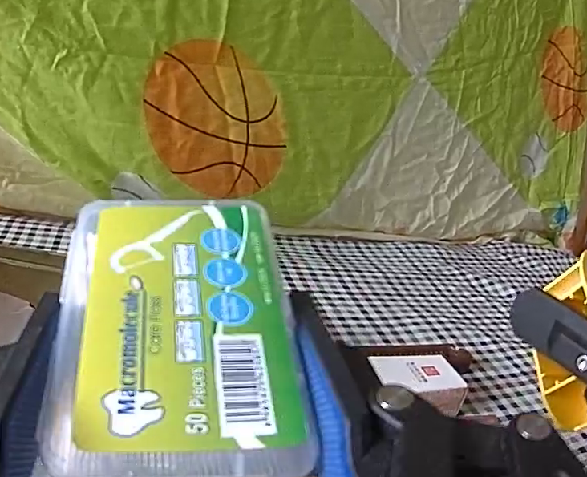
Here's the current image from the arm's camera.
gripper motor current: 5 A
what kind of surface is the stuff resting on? The things are on a black and white checkered cloth.
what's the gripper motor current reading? 5 A
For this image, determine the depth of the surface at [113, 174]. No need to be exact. Depth: 47 cm.
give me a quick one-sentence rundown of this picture A clear case with a green and yellow label is held up close to the camera, with a black and white checkered cloth, a small white-topped box, a yellow plastic object and a green fabric with orange basketballs behind it.
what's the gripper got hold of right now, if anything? a clear plastic pack of floss picks
